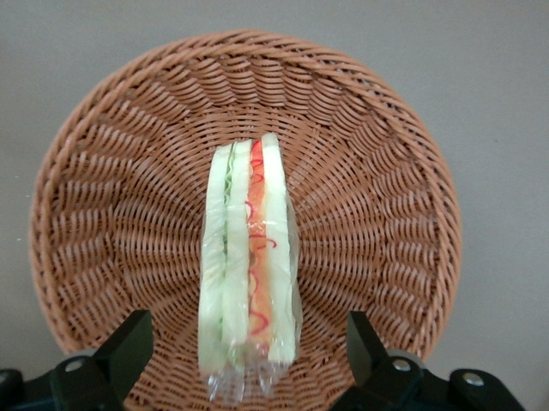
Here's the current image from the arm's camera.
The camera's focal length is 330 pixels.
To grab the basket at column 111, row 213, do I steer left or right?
Left.
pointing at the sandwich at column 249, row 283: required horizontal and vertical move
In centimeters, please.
0.2 centimetres left, 1.5 centimetres up.
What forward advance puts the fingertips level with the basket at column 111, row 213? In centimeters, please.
Approximately 10.7 centimetres.
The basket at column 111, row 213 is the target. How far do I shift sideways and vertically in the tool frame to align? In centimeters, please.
11.9 centimetres left, 3.2 centimetres up.
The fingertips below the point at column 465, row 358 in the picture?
No.
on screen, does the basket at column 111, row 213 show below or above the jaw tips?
Above.
